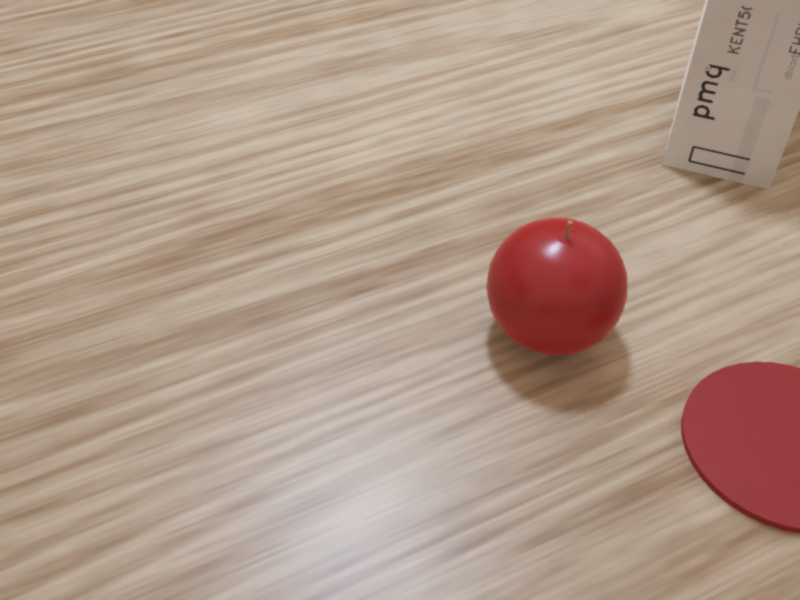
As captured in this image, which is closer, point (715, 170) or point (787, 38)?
point (787, 38)

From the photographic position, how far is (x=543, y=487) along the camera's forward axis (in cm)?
49.9

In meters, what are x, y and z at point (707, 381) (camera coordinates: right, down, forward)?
(0.157, 0.042, 0.546)

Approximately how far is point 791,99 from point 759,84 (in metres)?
0.02

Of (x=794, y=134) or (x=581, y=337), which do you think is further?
(x=794, y=134)

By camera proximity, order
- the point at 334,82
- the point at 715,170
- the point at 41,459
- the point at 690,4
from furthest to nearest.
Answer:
the point at 690,4 > the point at 334,82 > the point at 715,170 > the point at 41,459

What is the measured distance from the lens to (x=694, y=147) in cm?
66.4

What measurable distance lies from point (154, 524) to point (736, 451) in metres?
0.28

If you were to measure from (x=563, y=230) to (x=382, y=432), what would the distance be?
0.437 feet

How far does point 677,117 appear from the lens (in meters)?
0.65

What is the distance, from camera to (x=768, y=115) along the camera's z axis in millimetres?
634

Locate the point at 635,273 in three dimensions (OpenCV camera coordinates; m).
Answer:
(0.133, -0.015, 0.607)

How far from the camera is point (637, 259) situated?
0.62m

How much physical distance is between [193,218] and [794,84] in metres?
0.35

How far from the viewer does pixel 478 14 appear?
802 mm

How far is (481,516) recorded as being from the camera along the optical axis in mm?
486

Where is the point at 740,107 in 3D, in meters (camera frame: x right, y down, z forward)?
(0.202, -0.114, 0.636)

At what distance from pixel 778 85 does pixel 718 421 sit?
8.45 inches

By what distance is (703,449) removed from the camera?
51.5 cm

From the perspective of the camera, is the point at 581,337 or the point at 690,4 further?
the point at 690,4

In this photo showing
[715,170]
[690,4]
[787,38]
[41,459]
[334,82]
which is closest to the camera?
[41,459]

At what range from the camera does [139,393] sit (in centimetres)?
52.7

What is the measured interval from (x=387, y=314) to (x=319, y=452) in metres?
0.10
